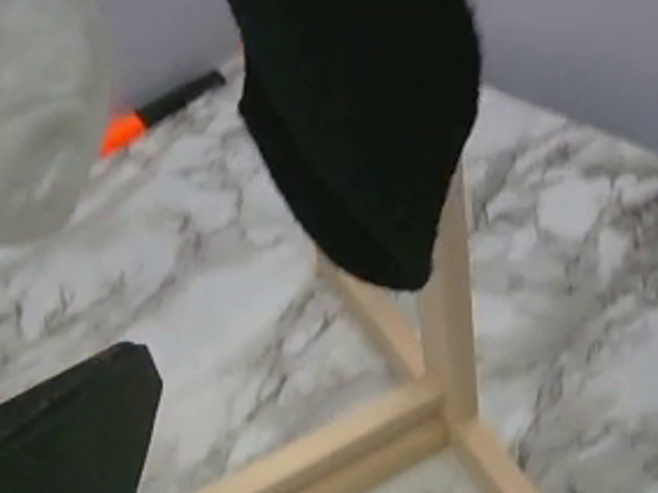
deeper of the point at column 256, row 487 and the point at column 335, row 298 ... the point at column 335, row 298
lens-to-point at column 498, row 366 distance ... 0.44 m
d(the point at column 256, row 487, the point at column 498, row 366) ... 0.14 m
